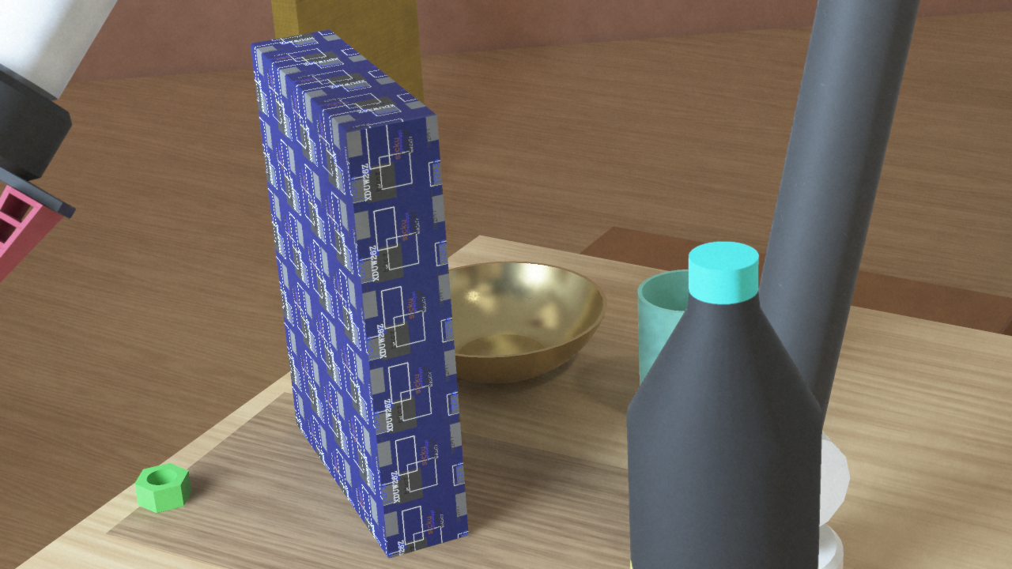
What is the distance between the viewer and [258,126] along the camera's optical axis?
4219 mm

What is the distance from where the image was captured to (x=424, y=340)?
1062 millimetres

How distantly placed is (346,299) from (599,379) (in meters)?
0.30

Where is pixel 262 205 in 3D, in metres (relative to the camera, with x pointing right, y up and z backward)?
(-0.521, 0.169, -3.763)

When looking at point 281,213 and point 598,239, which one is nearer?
point 281,213

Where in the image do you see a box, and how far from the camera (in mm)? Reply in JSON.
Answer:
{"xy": [364, 284], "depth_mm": 1031}

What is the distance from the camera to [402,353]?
1059mm

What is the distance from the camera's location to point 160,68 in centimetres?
460.4

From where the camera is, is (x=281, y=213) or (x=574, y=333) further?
(x=574, y=333)

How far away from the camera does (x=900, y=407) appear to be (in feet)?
4.11

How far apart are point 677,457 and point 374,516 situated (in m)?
0.40

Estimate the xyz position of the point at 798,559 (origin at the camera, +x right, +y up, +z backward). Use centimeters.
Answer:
(13.1, -12.4, -79.0)

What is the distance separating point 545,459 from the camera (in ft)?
3.98

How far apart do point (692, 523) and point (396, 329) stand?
32.4 cm

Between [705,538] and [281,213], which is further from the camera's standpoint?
[281,213]

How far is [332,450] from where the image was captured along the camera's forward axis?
1.19 m

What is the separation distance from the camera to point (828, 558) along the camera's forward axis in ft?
3.38

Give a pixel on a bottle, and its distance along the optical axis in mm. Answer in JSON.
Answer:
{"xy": [724, 435], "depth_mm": 756}

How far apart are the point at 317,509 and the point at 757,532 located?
0.47 meters
